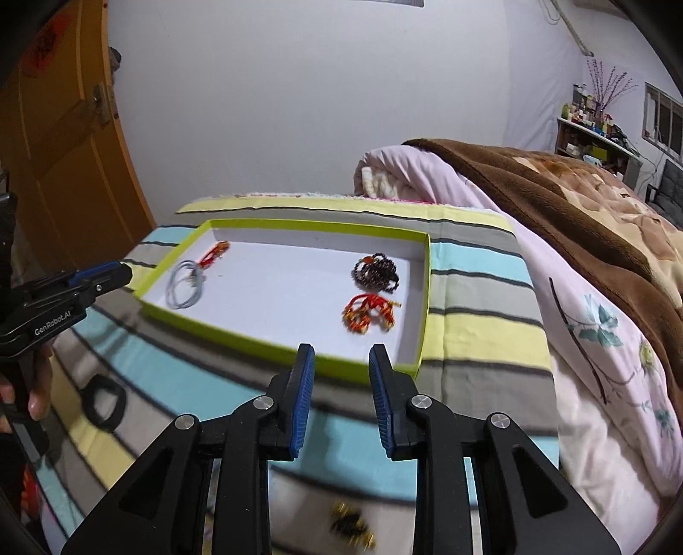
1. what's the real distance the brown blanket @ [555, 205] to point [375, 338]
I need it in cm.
48.6 cm
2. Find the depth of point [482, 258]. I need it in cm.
25.1 cm
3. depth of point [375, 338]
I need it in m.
0.197 m
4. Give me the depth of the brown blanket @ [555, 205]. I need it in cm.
37.5 cm
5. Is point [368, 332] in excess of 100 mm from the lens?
yes
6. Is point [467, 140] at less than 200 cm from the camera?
yes
